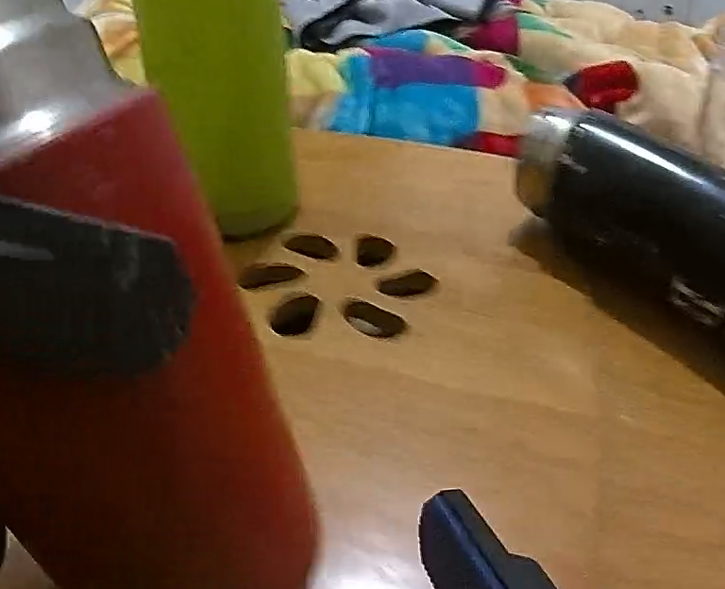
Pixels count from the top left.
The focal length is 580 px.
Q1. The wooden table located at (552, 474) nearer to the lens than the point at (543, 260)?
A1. yes

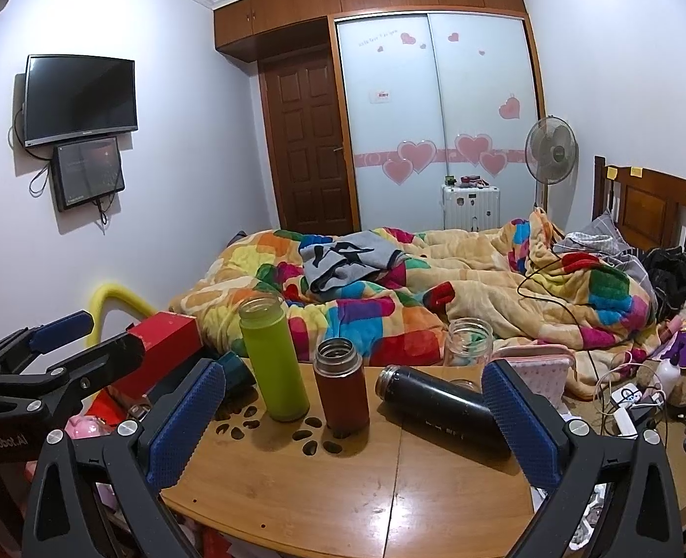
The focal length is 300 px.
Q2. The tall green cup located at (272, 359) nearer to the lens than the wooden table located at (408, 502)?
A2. no

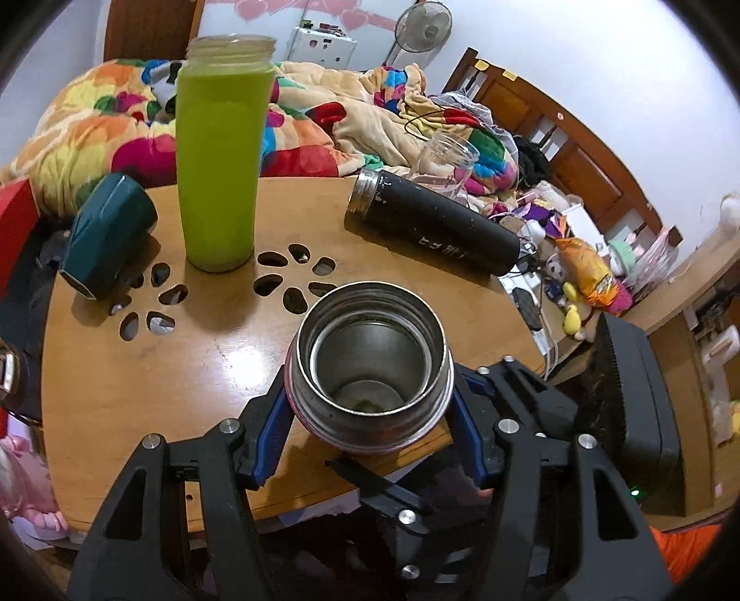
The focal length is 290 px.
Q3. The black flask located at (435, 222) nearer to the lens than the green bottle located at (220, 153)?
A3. no

